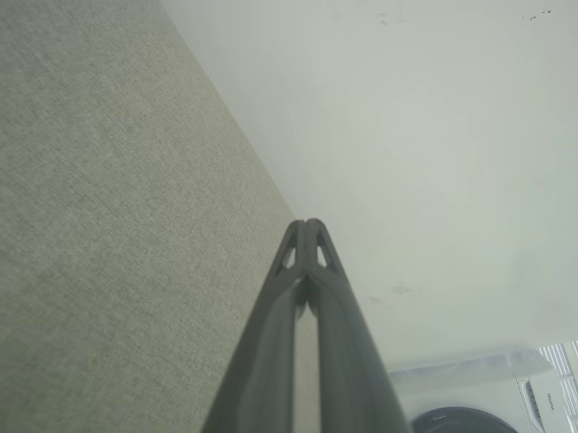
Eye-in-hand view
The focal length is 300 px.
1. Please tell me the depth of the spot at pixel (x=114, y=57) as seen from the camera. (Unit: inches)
9.0 inches
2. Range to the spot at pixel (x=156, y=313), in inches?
7.7 inches
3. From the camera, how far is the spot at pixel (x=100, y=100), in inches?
8.1 inches
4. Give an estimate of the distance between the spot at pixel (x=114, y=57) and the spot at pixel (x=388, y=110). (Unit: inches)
19.1 inches
